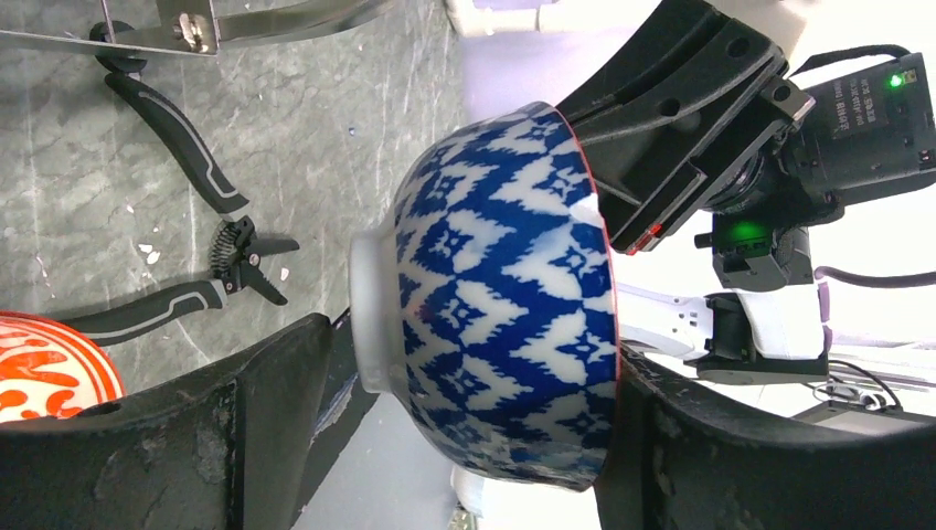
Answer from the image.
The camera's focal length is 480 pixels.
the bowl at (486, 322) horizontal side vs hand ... right
